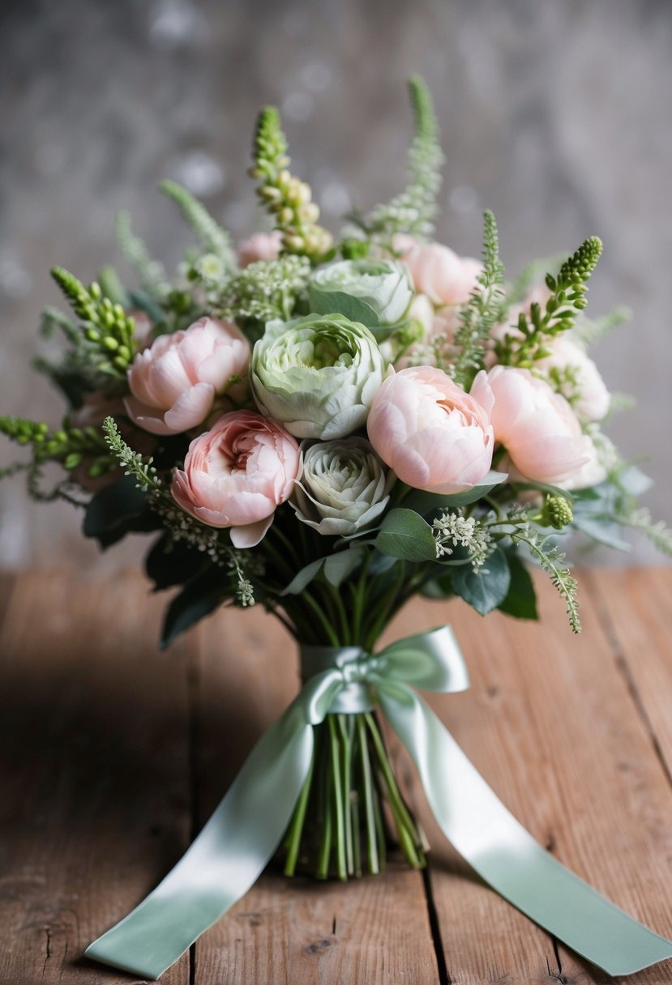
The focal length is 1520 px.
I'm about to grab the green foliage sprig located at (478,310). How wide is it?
About 0.020 m across.
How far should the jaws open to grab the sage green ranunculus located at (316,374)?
Approximately 0.068 m.
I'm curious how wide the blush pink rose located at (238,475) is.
Approximately 0.062 m.
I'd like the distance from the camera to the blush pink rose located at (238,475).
The blush pink rose located at (238,475) sits about 0.755 m away.
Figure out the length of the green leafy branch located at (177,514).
I'd put the green leafy branch located at (177,514) at 0.123 m.
